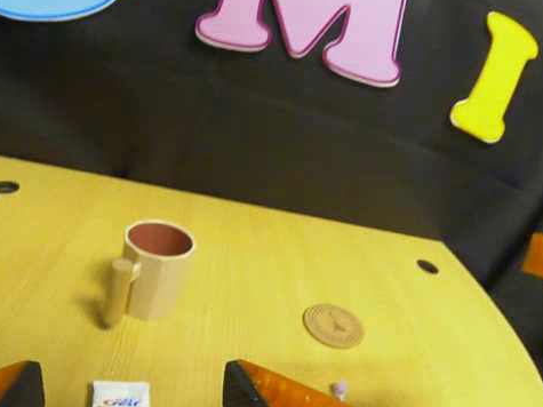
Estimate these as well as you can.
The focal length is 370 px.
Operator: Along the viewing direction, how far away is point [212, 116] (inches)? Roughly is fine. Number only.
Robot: 23
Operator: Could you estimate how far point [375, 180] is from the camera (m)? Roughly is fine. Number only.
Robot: 0.72
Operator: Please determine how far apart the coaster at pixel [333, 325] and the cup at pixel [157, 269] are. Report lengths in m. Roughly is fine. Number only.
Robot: 0.27
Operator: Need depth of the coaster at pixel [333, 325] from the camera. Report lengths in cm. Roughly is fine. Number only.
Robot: 47
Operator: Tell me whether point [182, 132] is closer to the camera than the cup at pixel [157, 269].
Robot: no
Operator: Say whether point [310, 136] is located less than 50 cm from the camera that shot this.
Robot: no
